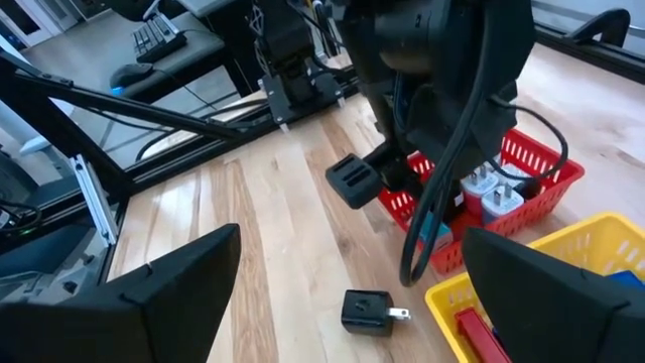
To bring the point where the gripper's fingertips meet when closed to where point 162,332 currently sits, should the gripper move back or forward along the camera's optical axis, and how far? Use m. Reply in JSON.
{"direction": "back", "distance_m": 0.044}

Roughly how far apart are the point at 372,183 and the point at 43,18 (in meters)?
6.694

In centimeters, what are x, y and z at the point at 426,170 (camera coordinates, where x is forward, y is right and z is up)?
(35.1, 11.1, 1.4)

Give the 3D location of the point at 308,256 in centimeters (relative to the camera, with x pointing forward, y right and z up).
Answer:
(36.8, -1.6, -8.2)

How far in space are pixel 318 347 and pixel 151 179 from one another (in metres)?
0.439

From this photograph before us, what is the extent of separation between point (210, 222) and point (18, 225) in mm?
406

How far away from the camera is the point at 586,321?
0.063 m

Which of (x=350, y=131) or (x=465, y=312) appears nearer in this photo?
(x=465, y=312)

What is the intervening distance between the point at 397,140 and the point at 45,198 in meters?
1.644

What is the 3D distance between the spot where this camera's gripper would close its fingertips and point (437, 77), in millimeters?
112

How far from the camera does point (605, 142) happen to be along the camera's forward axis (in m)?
0.343

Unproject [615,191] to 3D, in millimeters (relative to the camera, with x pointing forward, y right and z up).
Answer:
(305, 274, -7)

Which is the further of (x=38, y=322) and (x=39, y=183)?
(x=39, y=183)

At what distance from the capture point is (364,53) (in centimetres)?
23.4

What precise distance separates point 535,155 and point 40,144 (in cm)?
173.0

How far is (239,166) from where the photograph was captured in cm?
53.5

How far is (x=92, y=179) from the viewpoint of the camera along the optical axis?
51.3 cm

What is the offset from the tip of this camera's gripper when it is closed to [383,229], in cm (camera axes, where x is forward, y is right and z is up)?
(25.1, 5.6, -3.2)

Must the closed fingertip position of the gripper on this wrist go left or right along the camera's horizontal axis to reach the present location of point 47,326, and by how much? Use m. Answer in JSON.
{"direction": "left", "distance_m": 0.045}

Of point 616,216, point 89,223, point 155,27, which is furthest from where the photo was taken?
point 155,27

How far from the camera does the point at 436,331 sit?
0.273 metres

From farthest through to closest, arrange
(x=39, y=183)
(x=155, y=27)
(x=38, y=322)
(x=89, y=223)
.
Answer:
(x=39, y=183), (x=155, y=27), (x=89, y=223), (x=38, y=322)

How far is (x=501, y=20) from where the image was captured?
0.158 meters

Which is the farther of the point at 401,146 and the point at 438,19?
the point at 401,146

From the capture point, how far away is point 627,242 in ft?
0.754

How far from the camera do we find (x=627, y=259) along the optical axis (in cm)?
23.3

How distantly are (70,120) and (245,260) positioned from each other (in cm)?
35.6
